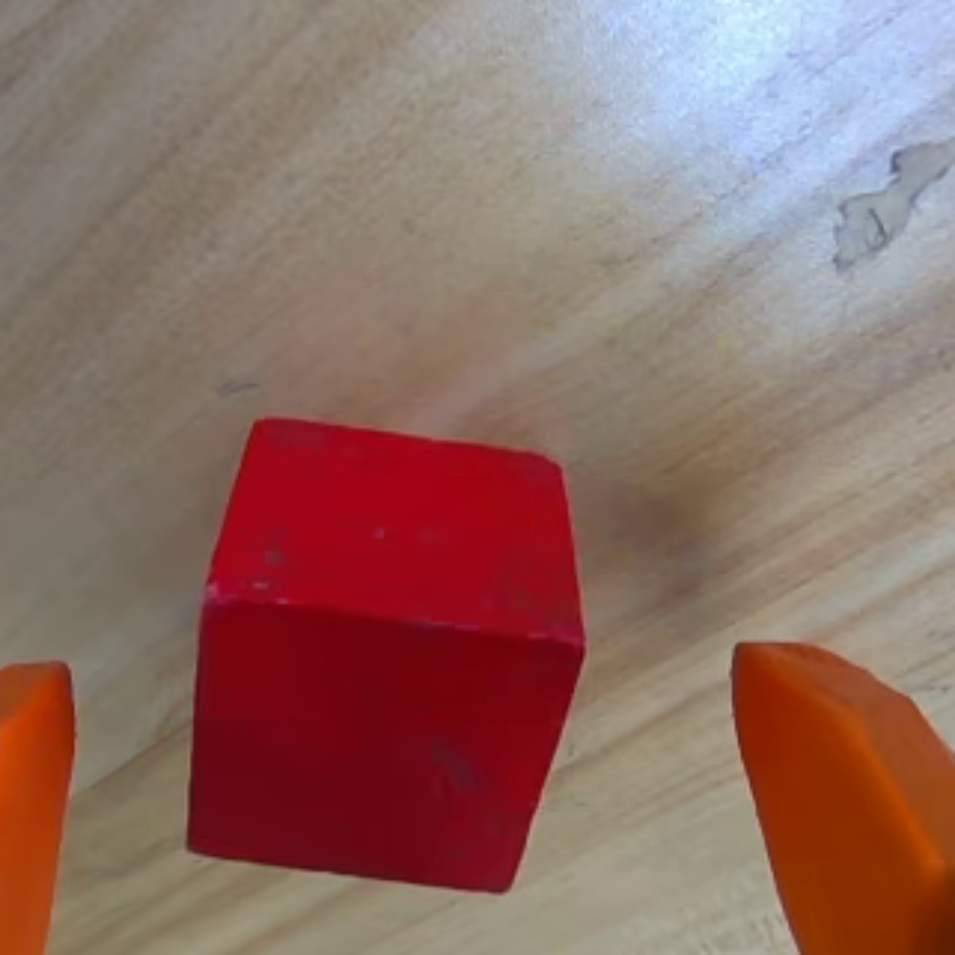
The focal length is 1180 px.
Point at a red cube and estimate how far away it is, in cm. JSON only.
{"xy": [391, 644], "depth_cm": 12.0}
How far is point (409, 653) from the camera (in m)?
0.121
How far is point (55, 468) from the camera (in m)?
0.158
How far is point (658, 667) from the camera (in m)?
0.171
